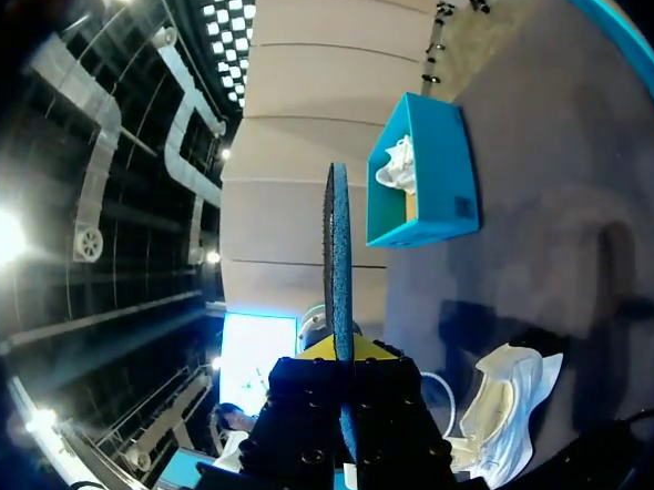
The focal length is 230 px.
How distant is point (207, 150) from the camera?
4.95m

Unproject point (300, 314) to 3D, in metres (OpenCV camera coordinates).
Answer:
(-0.239, 0.619, 2.025)

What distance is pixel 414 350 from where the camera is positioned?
62.1cm

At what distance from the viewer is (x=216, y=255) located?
18.110 ft

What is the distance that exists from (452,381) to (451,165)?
1.520 ft

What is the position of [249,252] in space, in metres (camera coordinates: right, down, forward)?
(-0.658, 0.059, 1.917)

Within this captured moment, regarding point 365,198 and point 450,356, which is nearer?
point 450,356

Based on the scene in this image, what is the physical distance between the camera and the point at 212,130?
4.76 meters

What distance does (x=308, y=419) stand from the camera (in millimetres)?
60

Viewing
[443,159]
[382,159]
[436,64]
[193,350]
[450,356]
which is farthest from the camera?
[193,350]

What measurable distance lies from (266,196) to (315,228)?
1.579 ft

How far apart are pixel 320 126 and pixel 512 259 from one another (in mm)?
2107

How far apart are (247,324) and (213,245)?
170.53 inches

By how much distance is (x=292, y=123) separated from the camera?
2.00m

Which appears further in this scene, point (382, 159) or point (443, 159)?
point (382, 159)

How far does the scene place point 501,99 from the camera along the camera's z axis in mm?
271

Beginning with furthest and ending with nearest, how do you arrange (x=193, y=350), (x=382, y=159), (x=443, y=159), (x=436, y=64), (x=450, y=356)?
(x=193, y=350) > (x=436, y=64) > (x=382, y=159) > (x=450, y=356) > (x=443, y=159)

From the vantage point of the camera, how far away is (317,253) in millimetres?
1939

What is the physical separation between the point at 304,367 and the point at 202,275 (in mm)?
6282

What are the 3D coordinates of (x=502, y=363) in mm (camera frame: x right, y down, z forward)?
(196, 135, 183)

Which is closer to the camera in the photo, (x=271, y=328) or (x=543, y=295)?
(x=543, y=295)

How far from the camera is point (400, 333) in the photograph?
0.74 metres

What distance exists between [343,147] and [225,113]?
448.8 cm
